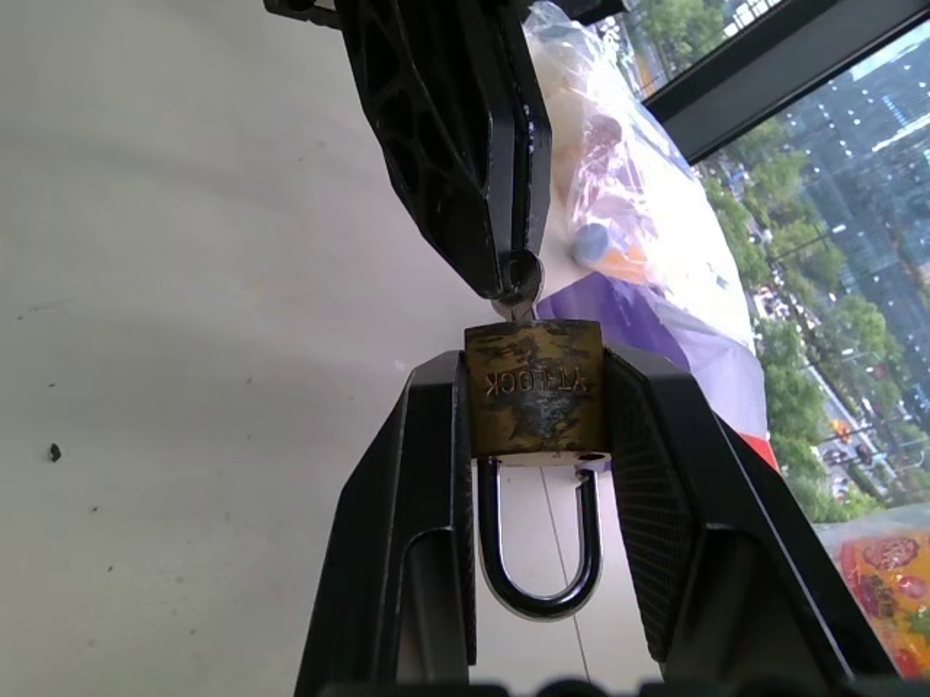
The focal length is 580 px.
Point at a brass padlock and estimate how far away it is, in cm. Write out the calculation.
Location: (534, 386)
Endpoints: (533, 322), (538, 451)
Size in pixels = √((538 − 533)² + (451 − 322)²) = 129 px
Real size ≈ 2.1 cm
Depth = focal length × real size / size in pixels = 580 × 2.1 / 129 = 9.4 cm
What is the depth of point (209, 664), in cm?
16.7
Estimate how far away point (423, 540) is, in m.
0.060
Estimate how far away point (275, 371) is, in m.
0.232
